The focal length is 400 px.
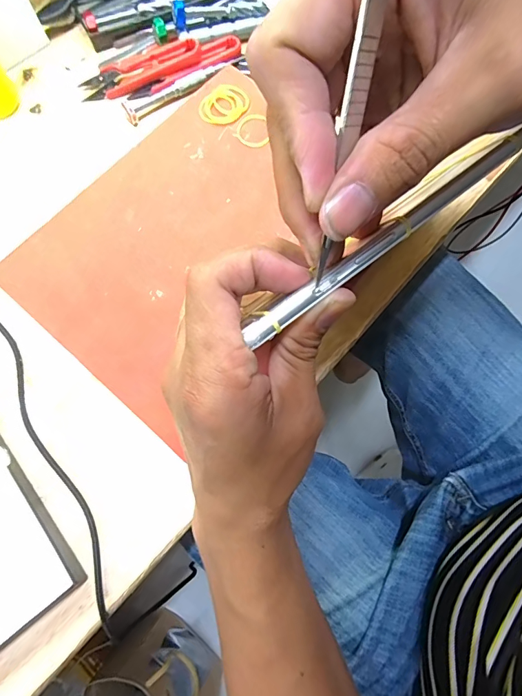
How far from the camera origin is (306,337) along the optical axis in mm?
162

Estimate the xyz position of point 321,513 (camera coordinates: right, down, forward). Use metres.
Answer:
(0.055, 0.150, 0.365)

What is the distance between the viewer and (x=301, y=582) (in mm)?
210

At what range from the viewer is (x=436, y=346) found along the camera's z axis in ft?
1.357

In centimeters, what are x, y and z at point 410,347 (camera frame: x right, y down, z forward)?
(16.0, 0.0, 43.0)

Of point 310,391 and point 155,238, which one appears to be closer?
point 310,391

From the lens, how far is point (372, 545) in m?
0.373

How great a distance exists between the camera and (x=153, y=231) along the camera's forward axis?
0.284 metres

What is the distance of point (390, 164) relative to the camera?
11.9cm

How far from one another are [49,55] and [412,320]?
40.6 cm

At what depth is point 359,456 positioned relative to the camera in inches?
37.57

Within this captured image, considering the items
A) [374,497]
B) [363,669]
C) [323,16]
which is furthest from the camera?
[374,497]

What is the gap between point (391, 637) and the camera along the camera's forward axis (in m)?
0.334

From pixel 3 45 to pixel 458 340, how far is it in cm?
47.6

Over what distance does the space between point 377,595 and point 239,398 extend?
305 millimetres

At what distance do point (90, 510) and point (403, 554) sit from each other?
0.271 meters

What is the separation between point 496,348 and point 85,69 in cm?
44.6

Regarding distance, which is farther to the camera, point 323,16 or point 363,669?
point 363,669

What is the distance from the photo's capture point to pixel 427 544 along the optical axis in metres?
0.360

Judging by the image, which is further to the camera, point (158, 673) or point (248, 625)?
point (158, 673)

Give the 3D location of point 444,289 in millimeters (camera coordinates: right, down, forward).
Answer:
(190, -61, 415)

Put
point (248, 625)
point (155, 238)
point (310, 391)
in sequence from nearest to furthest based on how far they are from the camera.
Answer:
point (310, 391) → point (248, 625) → point (155, 238)
